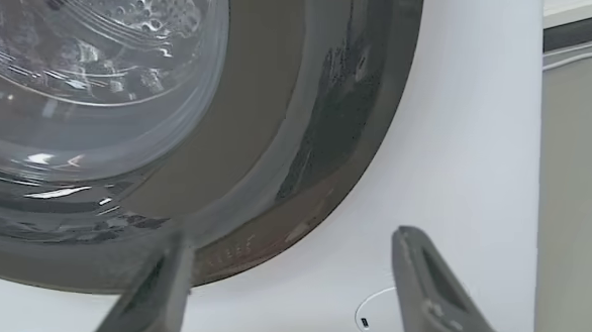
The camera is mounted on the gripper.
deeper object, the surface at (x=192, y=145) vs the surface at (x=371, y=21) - The surface at (x=192, y=145)
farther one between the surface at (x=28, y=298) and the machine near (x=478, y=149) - The surface at (x=28, y=298)
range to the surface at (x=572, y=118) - 71.8 centimeters
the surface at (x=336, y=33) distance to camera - 25.6 centimeters
